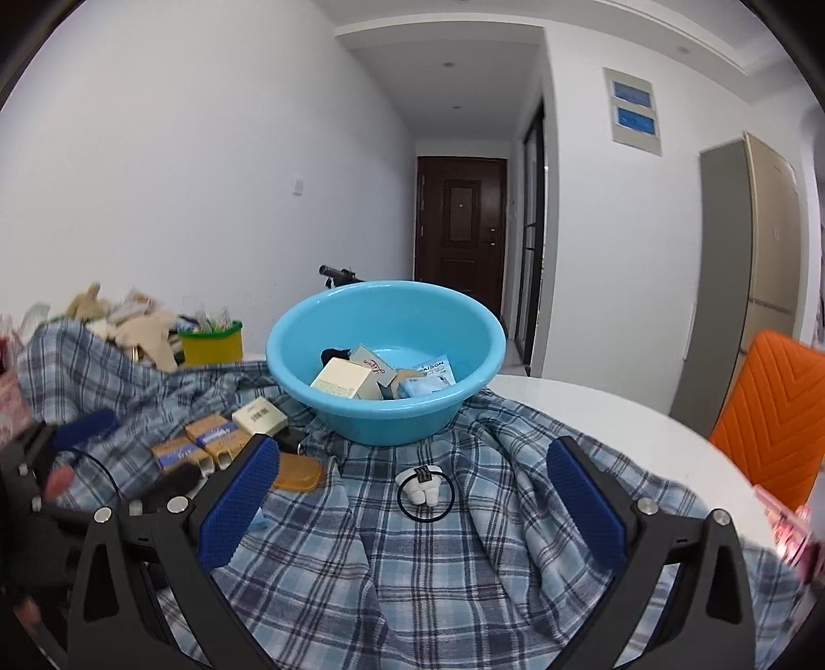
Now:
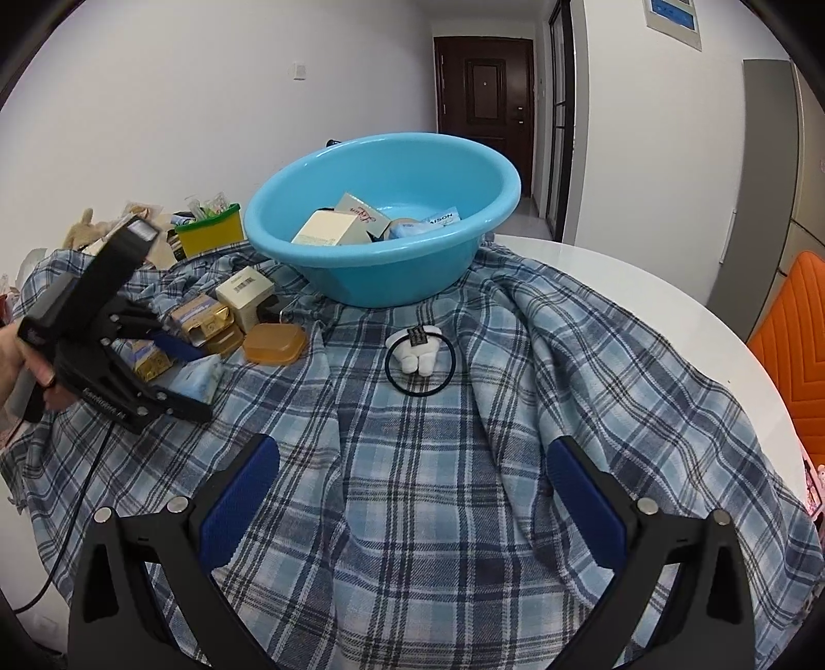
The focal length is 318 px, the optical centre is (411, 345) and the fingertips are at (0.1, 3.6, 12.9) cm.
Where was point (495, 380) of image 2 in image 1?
[489, 507]
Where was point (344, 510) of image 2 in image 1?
[380, 609]
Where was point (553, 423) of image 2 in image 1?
[536, 535]
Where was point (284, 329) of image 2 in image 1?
[302, 461]
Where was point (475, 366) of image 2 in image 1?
[472, 497]
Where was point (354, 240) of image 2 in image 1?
[370, 393]
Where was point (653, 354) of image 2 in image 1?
[615, 471]
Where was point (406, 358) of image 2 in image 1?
[414, 492]
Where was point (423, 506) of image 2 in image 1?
[441, 603]
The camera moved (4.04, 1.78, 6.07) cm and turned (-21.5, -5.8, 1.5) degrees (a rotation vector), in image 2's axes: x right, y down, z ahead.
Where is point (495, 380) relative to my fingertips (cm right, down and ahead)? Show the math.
Match in image 1: (489, 507)
Lens distortion: too large to triangulate
Estimated depth ~ 22.2 cm
Right of the camera ~ 6.1 cm
Down from the camera ~ 2.5 cm
From the fingertips = (right, down, depth) - fingertips = (6.1, 2.5, 22.2) - (0.1, 3.6, 12.9) = (6.0, -1.1, 9.3) cm
If I closed now, would that point be between the fingertips? no
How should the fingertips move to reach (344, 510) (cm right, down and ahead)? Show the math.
Match in image 1: (380, 609)
Lens distortion: large, but it has little effect on this depth
With the camera's turn undone = (380, 609) rotated by (21.5, 5.8, -1.5) degrees = (420, 449)
Disparity in x = 420 - 344 = 76 px
Pixels from centre = 420 - 411 = 9 px
Depth = (focal length * move right - pixels from centre * move ahead) / disparity = (318 * 4.04 - 9 * 6.07) / 76 = (1284.72 - 54.63) / 76 = 1230.09 / 76 = 16.2 cm
Right of the camera ~ -3.8 cm
Down from the camera ~ 9.5 cm
From the fingertips = (right, down, depth) - fingertips = (-3.8, 9.5, 16.2) - (0.1, 3.6, 12.9) = (-3.9, 5.9, 3.3) cm
If I closed now, would that point be between the fingertips? no
